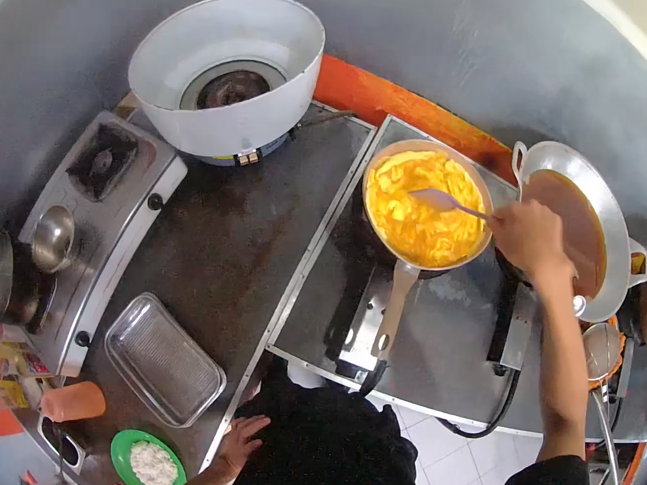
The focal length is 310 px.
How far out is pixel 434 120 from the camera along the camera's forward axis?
3.166 ft

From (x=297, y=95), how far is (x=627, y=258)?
103.7 cm

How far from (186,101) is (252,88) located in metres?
0.199

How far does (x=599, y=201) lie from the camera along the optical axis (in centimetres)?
65.0

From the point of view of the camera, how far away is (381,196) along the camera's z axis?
637 millimetres

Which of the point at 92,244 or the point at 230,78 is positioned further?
the point at 230,78

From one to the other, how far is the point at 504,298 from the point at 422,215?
15.59 inches

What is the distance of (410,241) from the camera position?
61.5 centimetres

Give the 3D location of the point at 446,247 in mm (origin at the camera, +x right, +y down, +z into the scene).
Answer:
(261, 14, 615)

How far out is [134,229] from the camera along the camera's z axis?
0.662 m

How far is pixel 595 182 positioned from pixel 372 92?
2.731 feet

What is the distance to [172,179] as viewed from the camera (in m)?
0.724

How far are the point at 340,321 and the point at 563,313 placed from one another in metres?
0.528

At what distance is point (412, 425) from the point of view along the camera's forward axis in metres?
1.334

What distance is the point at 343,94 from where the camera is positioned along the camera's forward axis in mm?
1044

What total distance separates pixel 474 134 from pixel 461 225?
486 mm

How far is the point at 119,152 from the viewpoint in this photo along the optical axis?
676 millimetres

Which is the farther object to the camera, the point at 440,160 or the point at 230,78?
the point at 230,78

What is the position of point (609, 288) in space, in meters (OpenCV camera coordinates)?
(0.792, 0.154, 0.569)

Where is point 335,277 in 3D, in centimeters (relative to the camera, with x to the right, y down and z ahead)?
(3.0, 8.7, 75.5)
